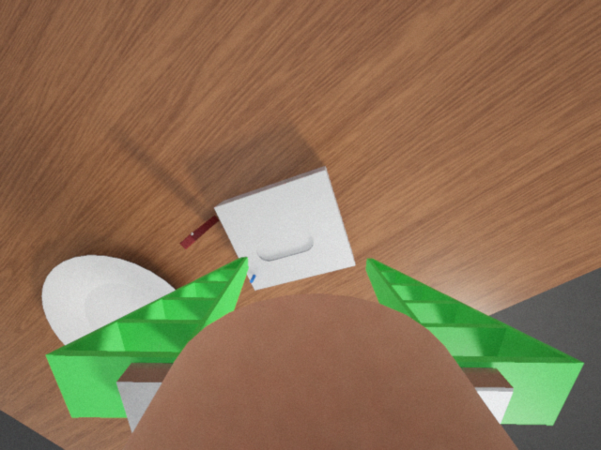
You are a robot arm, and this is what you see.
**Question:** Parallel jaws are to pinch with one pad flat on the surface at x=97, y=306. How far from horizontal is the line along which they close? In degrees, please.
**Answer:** 90

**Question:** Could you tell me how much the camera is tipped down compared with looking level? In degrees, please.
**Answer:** 68

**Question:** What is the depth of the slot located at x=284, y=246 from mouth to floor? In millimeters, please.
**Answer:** 3

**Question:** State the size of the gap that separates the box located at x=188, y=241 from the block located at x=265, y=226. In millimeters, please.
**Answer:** 16

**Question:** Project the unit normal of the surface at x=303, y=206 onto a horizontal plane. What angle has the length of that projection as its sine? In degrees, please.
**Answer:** 0

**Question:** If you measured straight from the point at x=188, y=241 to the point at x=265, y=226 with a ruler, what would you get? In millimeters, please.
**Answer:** 77

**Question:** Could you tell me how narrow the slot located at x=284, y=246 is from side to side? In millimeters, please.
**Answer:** 26

